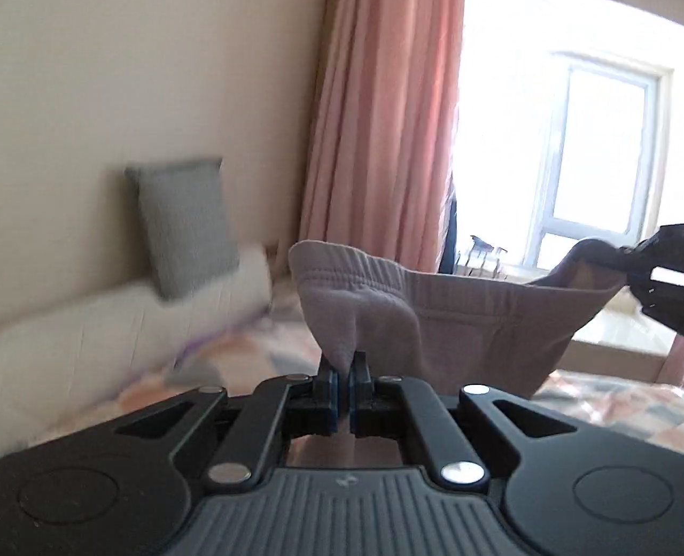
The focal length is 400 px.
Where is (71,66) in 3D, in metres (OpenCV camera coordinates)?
(-0.685, -0.522, 0.719)

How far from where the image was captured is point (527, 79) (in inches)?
87.29

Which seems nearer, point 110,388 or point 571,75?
point 110,388

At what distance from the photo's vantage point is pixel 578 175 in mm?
2270

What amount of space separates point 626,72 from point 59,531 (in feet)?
10.161

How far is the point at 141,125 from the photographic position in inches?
39.63

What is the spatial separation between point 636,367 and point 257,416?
7.753 feet

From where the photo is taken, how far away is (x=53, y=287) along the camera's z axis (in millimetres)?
811

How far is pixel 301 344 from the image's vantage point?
3.379ft

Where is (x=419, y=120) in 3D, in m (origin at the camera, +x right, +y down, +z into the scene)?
(0.360, -0.730, 1.718)

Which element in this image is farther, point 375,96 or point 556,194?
point 556,194

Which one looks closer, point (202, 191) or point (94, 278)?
point (94, 278)

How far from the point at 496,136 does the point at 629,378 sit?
174.2cm

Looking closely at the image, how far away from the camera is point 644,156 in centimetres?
203.1

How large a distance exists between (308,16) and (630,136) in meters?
2.203

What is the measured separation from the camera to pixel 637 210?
2139 millimetres

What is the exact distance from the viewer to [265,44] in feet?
4.771

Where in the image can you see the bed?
[621, 403]
